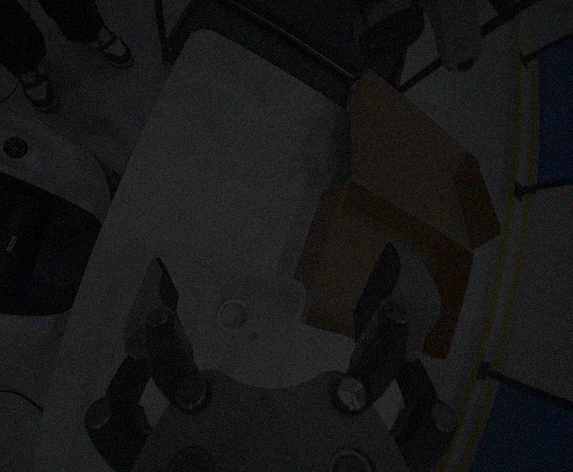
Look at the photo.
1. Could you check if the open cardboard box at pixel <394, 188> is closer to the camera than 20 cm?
No.
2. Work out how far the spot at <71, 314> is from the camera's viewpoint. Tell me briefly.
Approximately 25.8 cm.
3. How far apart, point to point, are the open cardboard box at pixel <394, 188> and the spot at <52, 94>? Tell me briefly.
Best guess: 112.6 cm.
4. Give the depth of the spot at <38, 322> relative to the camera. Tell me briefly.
Somewhere near 55.0 cm.
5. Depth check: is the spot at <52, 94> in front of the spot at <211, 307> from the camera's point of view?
No.
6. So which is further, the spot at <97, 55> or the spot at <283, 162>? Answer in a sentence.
The spot at <97, 55> is further away.
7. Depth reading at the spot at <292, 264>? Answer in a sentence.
The spot at <292, 264> sits about 35.2 cm away.
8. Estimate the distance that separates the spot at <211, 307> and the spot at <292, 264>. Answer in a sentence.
It comes to 13.8 cm.
